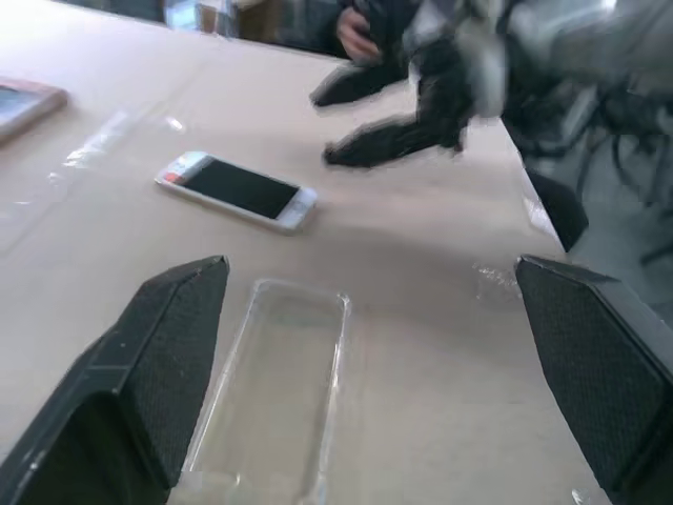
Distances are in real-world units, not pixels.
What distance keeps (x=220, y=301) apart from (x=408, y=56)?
225mm

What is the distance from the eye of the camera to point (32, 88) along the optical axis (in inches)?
13.93

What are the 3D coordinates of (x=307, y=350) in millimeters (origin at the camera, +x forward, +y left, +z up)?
(213, 15, -50)

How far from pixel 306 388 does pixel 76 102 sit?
0.35 meters

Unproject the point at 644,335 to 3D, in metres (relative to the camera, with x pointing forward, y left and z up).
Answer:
(0.063, -0.047, -0.013)

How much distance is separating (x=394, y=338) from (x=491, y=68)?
6.52 inches

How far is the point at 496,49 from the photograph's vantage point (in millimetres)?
245

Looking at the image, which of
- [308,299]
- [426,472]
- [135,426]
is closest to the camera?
[135,426]

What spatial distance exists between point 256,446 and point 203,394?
0.11 m

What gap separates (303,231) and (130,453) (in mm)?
235

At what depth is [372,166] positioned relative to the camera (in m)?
0.27

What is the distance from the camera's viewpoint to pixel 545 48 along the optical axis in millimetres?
263

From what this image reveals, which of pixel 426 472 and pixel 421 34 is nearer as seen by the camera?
pixel 426 472

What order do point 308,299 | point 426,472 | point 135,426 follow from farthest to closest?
point 308,299
point 426,472
point 135,426

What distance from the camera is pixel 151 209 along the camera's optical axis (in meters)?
0.28

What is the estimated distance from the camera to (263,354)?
0.21 m

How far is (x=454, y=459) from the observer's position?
18.2cm

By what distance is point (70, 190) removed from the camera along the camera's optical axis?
283 millimetres

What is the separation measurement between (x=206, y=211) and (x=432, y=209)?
0.18 meters

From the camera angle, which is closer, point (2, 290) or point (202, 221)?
point (2, 290)

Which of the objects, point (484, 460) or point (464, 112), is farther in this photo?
point (464, 112)

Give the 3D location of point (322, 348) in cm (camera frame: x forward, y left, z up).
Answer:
(21.6, 0.7, -4.9)

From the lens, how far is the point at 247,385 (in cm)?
19.5
